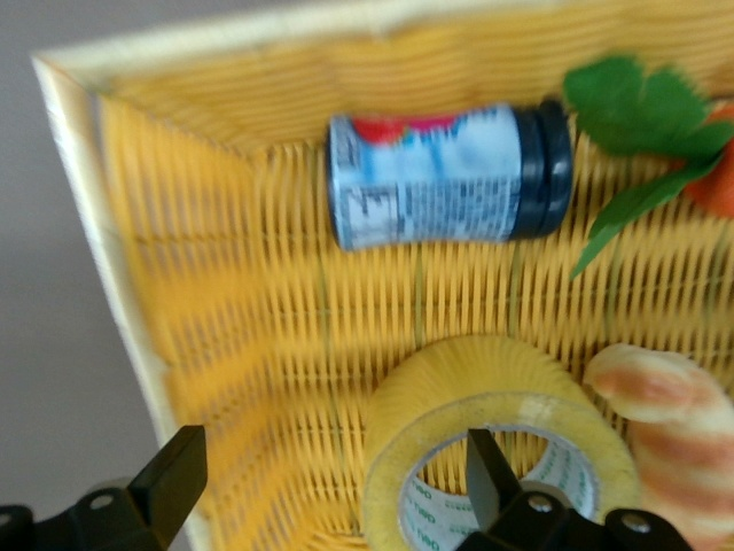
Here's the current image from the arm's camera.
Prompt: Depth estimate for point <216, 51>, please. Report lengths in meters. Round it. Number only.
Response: 0.12

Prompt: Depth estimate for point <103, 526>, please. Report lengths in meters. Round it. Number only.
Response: 0.10

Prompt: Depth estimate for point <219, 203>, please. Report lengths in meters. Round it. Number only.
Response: 0.18

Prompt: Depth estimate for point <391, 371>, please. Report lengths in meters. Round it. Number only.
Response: 0.22

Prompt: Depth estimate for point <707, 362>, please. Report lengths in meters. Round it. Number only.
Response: 0.21

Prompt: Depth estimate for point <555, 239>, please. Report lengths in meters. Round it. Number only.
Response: 0.20

